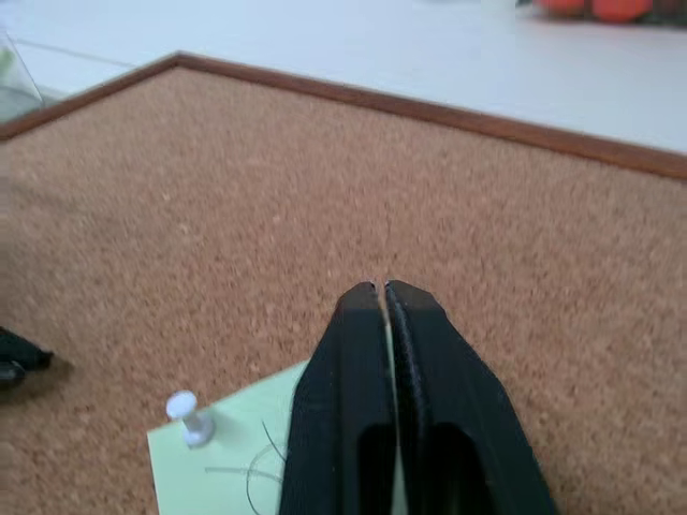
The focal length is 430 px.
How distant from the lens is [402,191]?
0.168 meters

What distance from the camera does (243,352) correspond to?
0.118 meters

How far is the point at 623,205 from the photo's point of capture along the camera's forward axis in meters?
0.152

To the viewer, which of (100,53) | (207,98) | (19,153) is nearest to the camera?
(19,153)

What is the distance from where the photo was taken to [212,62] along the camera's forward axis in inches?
11.66

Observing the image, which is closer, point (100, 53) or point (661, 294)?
point (661, 294)

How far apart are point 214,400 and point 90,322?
53 mm

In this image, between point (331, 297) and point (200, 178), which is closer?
point (331, 297)

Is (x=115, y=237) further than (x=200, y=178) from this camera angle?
No

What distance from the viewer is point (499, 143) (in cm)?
19.1

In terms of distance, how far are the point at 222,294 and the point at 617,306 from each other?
0.387 ft

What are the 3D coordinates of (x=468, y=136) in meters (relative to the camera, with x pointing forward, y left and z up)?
(0.197, -0.063, 0.057)

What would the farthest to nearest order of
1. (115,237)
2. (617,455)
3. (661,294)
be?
(115,237), (661,294), (617,455)

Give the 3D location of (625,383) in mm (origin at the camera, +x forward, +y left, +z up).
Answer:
(103, -72, -31)

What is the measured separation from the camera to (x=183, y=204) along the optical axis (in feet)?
0.567

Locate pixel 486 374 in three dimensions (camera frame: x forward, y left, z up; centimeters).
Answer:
(6.9, -2.5, -1.9)

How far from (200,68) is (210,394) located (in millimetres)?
256

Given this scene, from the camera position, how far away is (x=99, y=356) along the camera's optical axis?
121 millimetres

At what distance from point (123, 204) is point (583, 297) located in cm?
17.3

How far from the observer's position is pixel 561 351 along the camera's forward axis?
4.35 inches

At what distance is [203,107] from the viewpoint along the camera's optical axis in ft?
0.801

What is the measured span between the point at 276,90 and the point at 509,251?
7.02 inches

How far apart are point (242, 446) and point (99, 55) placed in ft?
1.301
